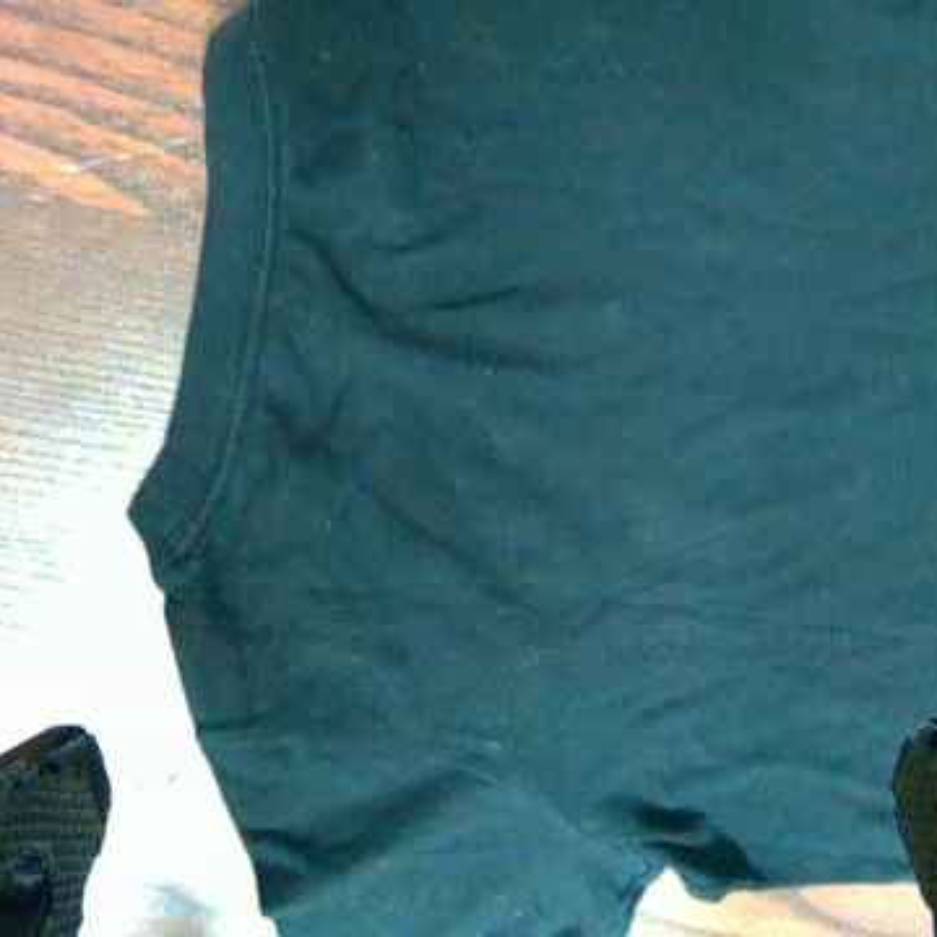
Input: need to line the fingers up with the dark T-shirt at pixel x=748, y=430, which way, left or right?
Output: Right.
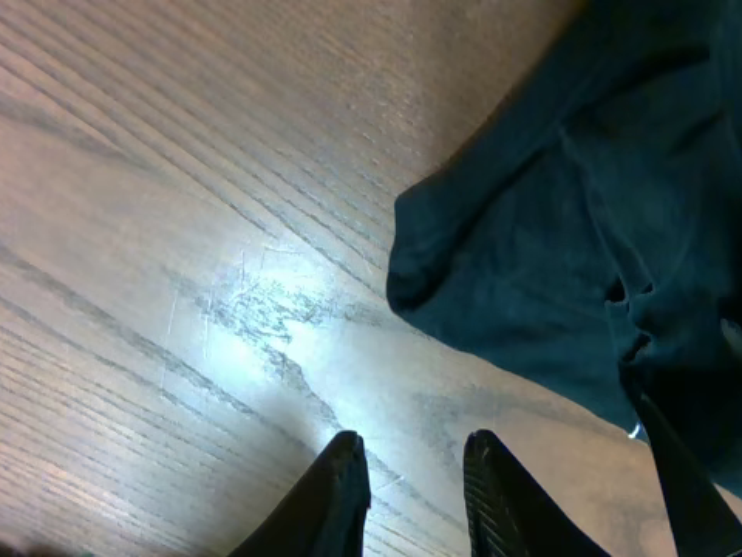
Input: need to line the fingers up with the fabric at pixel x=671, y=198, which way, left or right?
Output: Right.
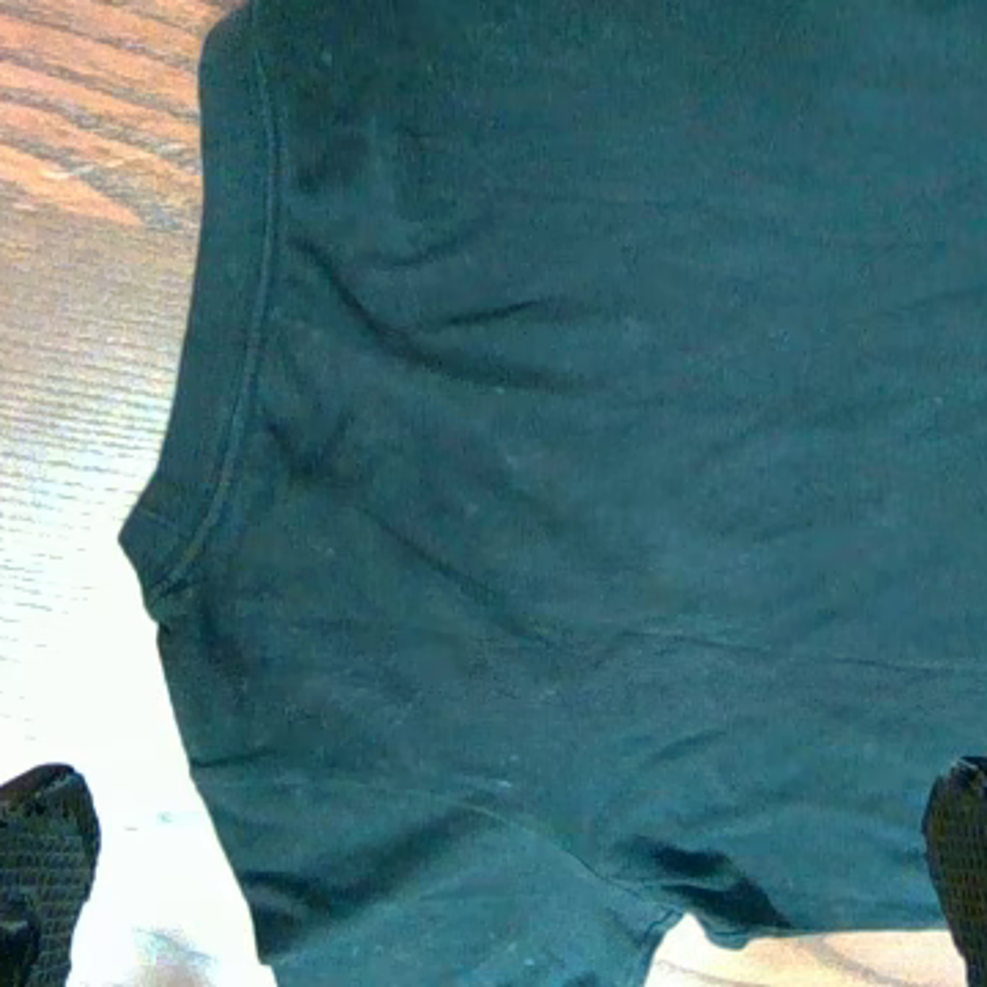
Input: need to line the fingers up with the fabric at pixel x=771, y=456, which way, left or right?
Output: Right.
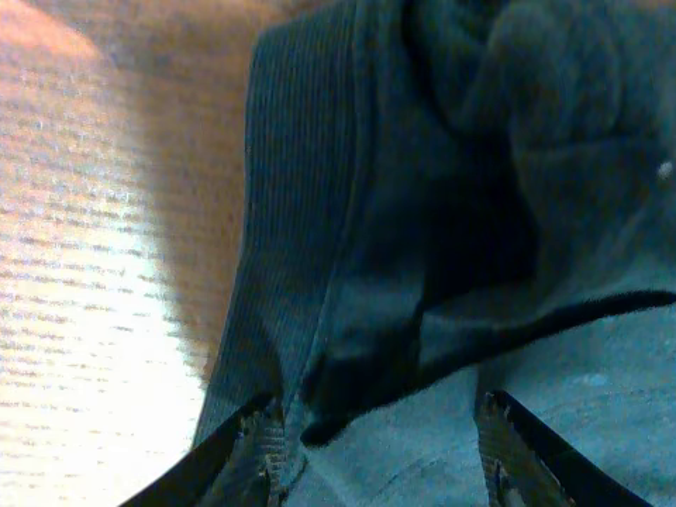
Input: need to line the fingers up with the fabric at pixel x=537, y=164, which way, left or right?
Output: Right.
